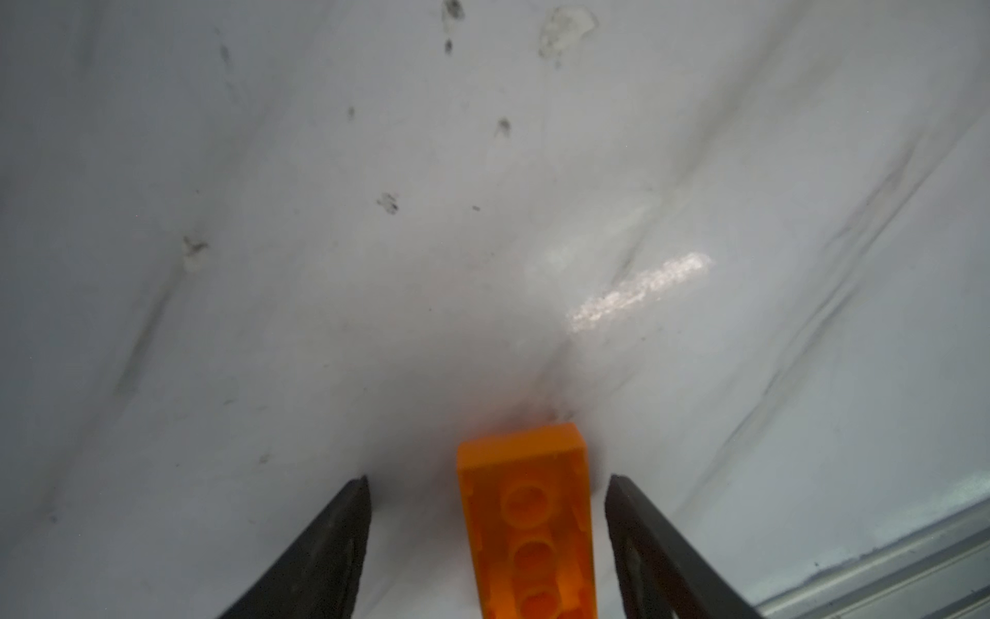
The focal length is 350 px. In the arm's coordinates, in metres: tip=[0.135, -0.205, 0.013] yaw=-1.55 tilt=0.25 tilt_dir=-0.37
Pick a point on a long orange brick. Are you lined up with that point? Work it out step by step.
Long orange brick: at (527, 524)
Where the gripper would land: (490, 498)
Offset right in the picture ≈ 0.008 m
Offset up in the picture ≈ 0.004 m
Picture right, in the arm's axes = (cos(yaw), sin(yaw)) = (cos(-1.55), sin(-1.55)) = (0.021, -1.000)
Picture up, in the arm's axes = (-sin(yaw), cos(yaw)) = (1.000, 0.021)
Move = offset right × picture right + offset up × picture up = 0.008 × (0.021, -1.000) + 0.004 × (1.000, 0.021) = (0.004, -0.008) m
New position = tip + move = (0.135, -0.205) + (0.004, -0.008) = (0.139, -0.213) m
Length of the move = √(0.004² + (-0.008)²) = 0.009 m
Lined up (within 0.02 m)? 0.009 < 0.02, so yes
